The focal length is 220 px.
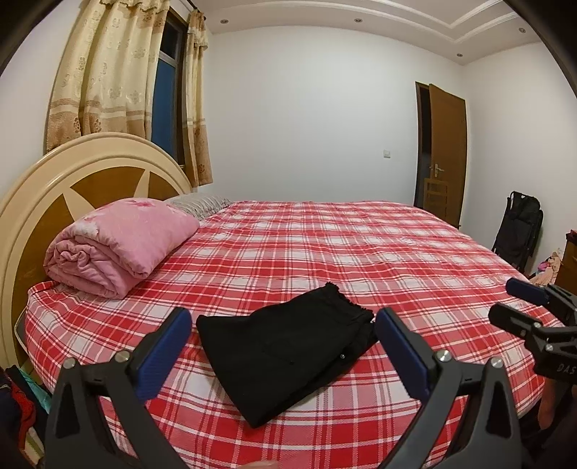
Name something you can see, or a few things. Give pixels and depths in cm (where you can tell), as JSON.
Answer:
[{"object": "folded black pants", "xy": [289, 352], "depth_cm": 32.1}, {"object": "headboard", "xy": [40, 188]}, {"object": "red plaid bed", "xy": [361, 253], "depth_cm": 77.0}]

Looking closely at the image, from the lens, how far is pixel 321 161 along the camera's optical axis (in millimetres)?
2273

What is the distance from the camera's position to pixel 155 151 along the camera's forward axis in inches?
46.15

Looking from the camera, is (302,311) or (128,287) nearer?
(302,311)

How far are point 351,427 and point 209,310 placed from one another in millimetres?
375

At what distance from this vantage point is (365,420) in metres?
0.231

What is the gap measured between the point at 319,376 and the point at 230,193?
2362 millimetres

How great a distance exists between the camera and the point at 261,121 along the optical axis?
6.961 ft

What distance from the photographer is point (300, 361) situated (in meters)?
0.297

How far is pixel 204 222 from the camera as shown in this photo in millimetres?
1077

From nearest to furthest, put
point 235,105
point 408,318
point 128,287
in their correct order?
point 408,318 < point 128,287 < point 235,105

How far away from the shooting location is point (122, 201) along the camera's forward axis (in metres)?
0.649

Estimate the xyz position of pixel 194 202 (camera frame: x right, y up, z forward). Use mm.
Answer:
(-499, 250, 1182)

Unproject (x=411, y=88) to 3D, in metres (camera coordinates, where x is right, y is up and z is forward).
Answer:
(1.604, 1.942, 1.851)

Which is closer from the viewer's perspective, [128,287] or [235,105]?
[128,287]

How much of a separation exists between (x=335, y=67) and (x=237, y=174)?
67.98 inches

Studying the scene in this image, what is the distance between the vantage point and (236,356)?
0.315 meters

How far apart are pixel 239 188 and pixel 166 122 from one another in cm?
115.2
